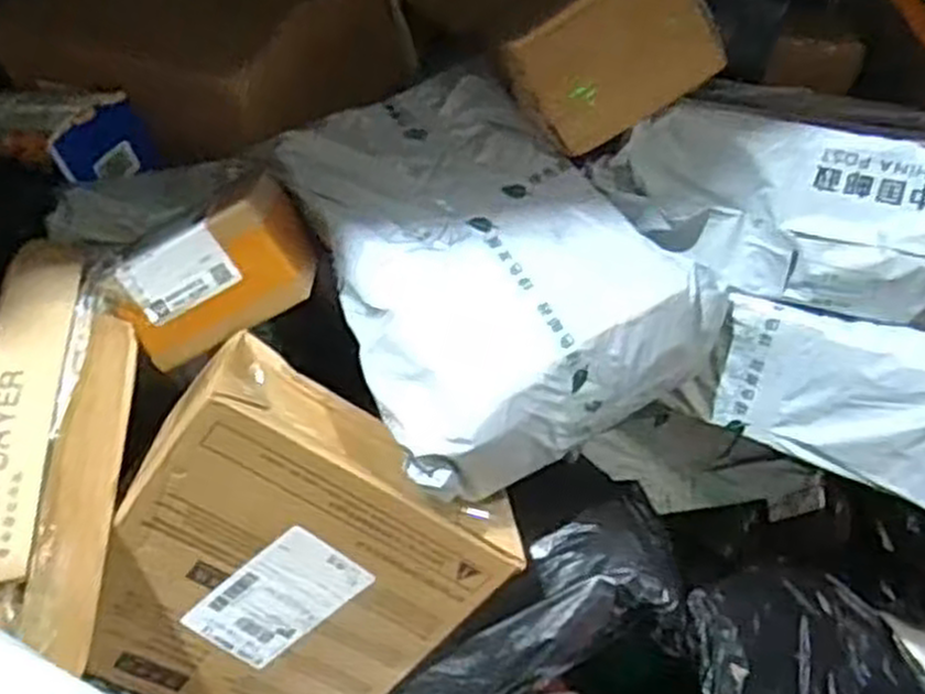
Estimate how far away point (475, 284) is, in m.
0.62
